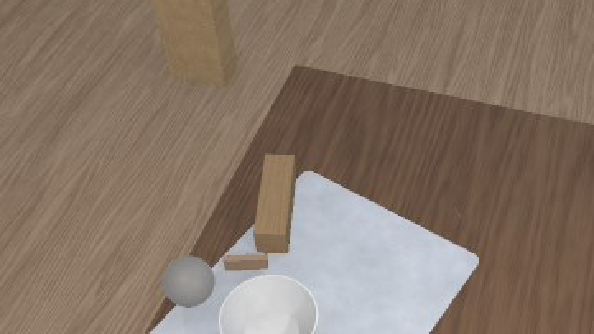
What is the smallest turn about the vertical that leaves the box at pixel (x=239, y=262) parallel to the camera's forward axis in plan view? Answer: 86 degrees
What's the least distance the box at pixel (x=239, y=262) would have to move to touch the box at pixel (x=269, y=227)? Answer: 1.9 cm
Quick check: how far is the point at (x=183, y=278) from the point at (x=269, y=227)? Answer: 14.9 cm
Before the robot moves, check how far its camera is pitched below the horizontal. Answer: 48 degrees
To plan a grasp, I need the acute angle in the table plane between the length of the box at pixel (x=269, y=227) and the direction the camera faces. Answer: 9 degrees
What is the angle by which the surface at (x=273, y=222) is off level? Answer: 0 degrees
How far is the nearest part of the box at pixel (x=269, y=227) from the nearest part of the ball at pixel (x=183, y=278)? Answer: 7.8 cm
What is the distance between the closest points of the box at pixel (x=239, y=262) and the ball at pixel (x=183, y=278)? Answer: 2.5 cm
